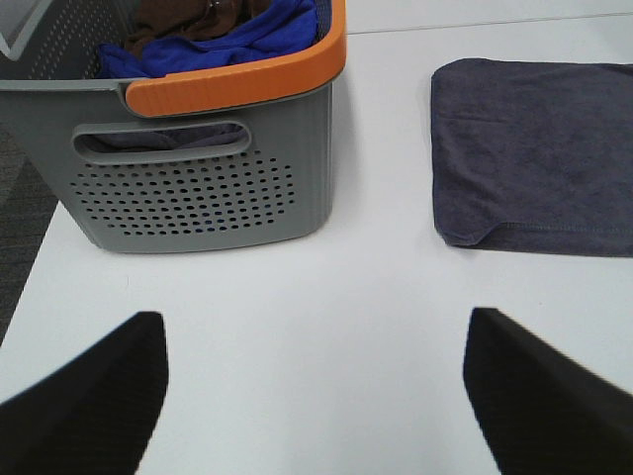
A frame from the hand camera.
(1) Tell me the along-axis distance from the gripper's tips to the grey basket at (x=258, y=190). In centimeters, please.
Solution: 27 cm
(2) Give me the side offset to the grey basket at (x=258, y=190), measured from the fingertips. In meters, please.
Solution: left 0.04 m
